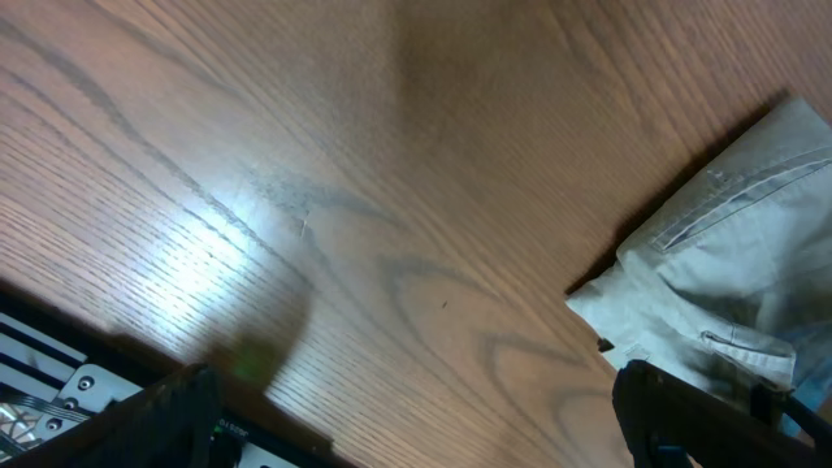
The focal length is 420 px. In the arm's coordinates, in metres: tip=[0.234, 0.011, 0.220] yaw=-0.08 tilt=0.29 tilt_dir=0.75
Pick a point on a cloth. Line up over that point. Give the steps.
Cloth: pixel (732, 220)
Where the gripper would land: (356, 204)
Offset right in the image ≈ 0.287 m
Offset up in the image ≈ -0.009 m
Image right, in the arm's axes = (cos(yaw), sin(yaw)) = (cos(-0.08), sin(-0.08)) = (0.997, -0.080)
Image up, in the arm's axes = (-sin(yaw), cos(yaw)) = (0.080, 0.997)
Move = offset right · image right + offset up · image up = 0.287 · (0.997, -0.080) + (-0.009) · (0.080, 0.997) = (0.285, -0.032) m
Target = tip + move = (0.234, 0.011) + (0.285, -0.032) = (0.519, -0.021) m
Distance to move = √(0.285² + (-0.032)²) = 0.287 m
Lined up already (within 0.02 m)? 0.287 ≥ 0.02, so no
